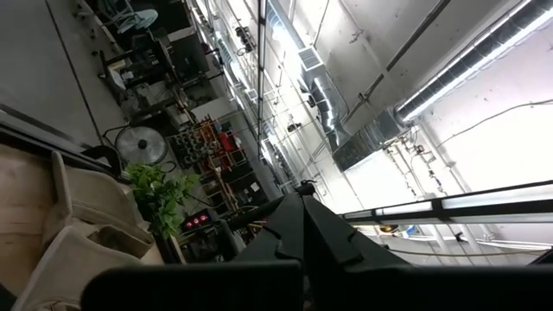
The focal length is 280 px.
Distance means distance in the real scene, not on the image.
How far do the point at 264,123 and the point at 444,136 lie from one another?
9.263 ft

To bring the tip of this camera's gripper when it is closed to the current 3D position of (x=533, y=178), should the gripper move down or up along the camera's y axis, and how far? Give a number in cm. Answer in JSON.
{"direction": "down", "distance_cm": 11.9}

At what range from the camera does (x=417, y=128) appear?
2.601 metres

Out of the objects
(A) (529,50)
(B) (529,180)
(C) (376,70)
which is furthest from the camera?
(C) (376,70)

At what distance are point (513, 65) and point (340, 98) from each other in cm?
182.5

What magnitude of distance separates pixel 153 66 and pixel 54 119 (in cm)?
224.7

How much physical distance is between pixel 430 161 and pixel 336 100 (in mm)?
1262

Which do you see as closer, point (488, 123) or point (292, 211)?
point (292, 211)

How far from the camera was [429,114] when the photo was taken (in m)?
2.456

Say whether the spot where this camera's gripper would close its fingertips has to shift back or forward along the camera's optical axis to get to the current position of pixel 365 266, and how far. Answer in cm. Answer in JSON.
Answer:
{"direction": "back", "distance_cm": 5.2}

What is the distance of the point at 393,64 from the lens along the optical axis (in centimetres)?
252.6

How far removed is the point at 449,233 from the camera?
9.499 ft

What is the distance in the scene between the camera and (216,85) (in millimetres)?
4420

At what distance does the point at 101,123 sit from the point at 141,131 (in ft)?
2.063

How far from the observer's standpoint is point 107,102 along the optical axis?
8.554 feet

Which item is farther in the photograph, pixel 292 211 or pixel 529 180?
pixel 529 180

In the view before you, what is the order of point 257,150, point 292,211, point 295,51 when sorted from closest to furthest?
point 292,211
point 295,51
point 257,150

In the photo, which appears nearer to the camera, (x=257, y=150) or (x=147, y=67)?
(x=147, y=67)

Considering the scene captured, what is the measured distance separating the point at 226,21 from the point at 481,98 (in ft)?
12.436

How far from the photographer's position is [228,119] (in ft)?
14.569

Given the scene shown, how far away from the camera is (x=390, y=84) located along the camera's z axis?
2.667 meters

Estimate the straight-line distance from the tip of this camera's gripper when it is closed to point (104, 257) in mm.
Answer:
363

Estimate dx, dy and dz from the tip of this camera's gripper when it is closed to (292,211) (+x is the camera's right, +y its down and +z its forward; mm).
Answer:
(-6, -2, -21)

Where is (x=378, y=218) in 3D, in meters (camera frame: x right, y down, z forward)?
(1.159, 0.712, 3.267)

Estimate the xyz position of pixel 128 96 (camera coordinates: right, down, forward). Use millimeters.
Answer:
(-1702, -699, 3140)

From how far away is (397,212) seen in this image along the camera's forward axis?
290.9 cm

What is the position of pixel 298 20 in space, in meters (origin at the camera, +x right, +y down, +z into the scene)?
(0.255, -1.799, 3.635)
